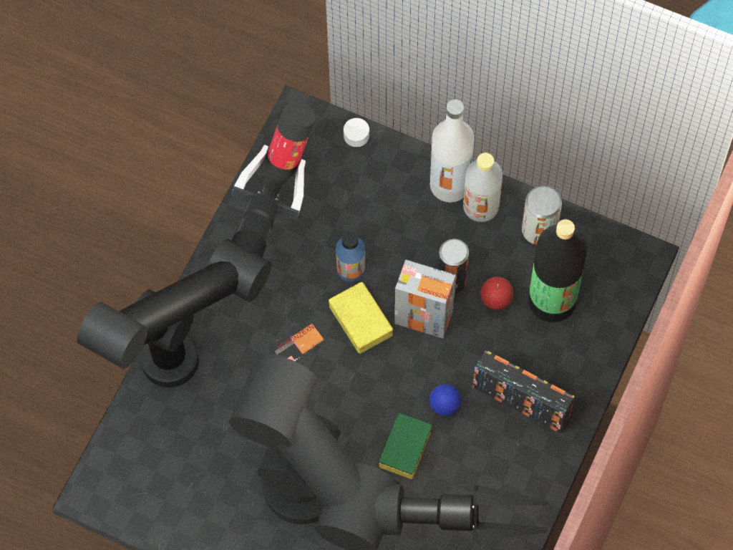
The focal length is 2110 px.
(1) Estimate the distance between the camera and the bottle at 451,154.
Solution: roughly 3.79 m
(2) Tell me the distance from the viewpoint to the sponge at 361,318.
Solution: roughly 3.82 m
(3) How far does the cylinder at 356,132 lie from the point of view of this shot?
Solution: roughly 3.99 m
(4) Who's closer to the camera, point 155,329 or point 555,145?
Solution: point 155,329
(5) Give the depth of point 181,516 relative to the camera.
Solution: roughly 3.71 m
